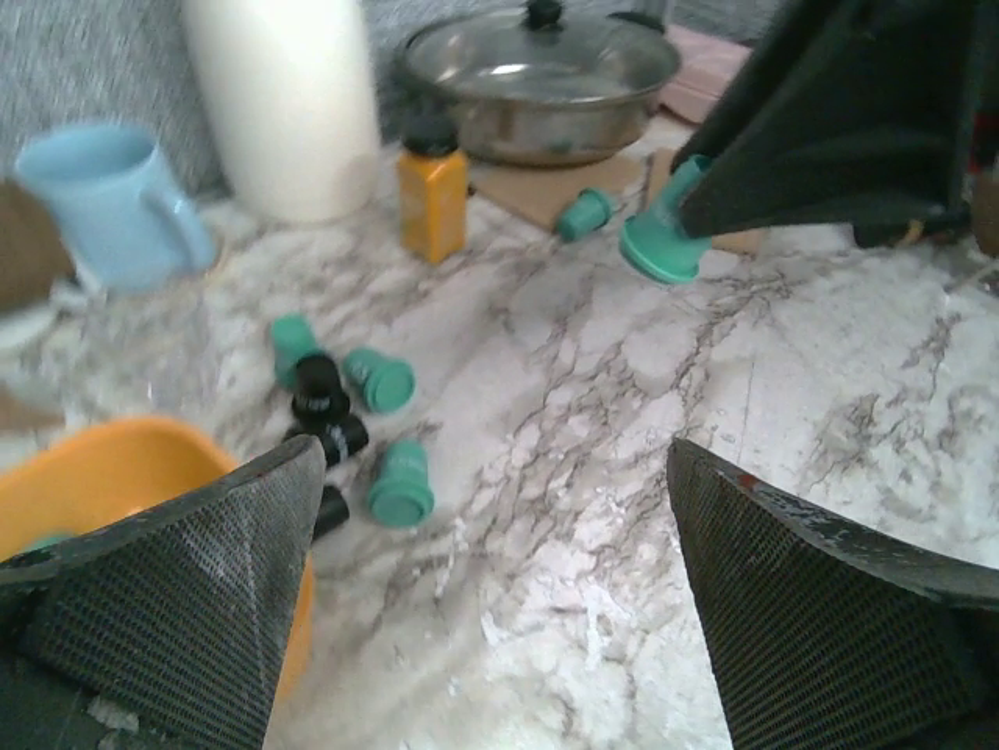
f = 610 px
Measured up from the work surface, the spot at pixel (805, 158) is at 8.8 in.
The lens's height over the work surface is 12.3 in.
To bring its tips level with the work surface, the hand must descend 7.4 in.
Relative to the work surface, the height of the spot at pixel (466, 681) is 0.0 in.
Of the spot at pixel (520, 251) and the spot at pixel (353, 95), the spot at pixel (353, 95) is higher.
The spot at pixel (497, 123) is 2.4 in above the work surface.
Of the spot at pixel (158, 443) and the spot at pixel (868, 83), the spot at pixel (158, 443) is lower.
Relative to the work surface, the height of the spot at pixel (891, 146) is 9.1 in.
